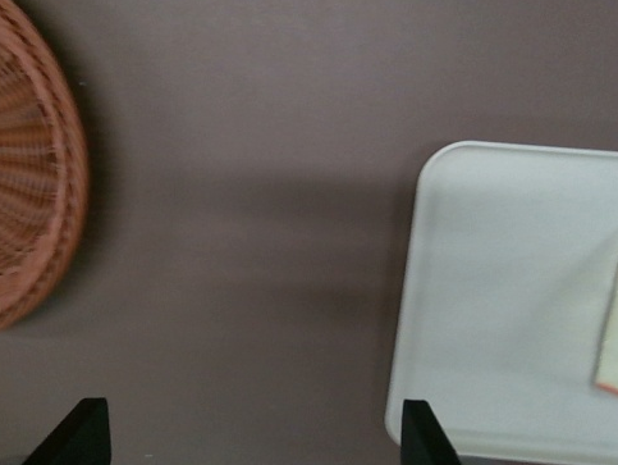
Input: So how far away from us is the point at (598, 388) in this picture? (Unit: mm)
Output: Looks like 411 mm.
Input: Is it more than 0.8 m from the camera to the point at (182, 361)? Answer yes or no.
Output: no
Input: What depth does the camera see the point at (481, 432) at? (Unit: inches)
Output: 16.8 in or so.
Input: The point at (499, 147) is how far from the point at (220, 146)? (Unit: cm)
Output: The distance is about 20.5 cm.
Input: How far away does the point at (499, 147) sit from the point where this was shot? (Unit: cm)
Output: Roughly 36.4 cm from the viewpoint.
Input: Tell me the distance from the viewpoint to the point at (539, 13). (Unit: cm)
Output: 34.3 cm from the camera.
